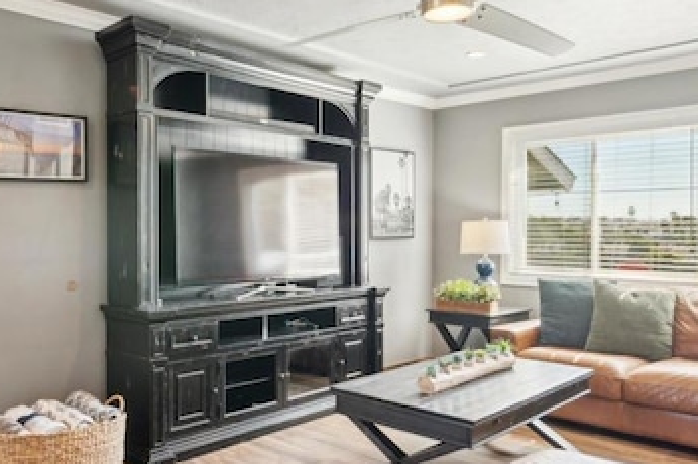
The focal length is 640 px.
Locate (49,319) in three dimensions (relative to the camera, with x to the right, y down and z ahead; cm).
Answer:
(-163, 48, 332)

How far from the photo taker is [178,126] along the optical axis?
3.89 m

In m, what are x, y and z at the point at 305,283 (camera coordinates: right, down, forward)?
(-0.33, 0.37, 4.63)

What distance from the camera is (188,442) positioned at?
11.3ft

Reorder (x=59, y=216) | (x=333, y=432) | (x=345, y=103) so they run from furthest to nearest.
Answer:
(x=345, y=103) → (x=333, y=432) → (x=59, y=216)

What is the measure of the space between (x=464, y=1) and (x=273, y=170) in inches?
83.1

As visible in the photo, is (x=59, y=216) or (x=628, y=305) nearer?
(x=59, y=216)

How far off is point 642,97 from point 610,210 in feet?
2.88

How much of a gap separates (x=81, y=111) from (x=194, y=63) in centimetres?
70

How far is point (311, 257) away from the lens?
4.54m

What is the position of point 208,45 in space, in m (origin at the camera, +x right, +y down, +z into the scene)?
(-0.83, -1.09, 3.69)

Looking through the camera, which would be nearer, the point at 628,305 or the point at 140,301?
the point at 140,301

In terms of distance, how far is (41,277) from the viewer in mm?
3288

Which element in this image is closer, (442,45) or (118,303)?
(118,303)

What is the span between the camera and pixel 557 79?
213 inches

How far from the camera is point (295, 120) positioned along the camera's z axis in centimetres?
471

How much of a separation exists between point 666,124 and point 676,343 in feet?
5.43

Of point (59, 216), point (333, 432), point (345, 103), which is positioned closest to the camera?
point (59, 216)

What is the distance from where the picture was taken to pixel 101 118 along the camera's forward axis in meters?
3.56

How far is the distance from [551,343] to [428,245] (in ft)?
5.91

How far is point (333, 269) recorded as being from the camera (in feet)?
15.5

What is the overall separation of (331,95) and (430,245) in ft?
6.86

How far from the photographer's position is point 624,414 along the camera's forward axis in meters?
3.93
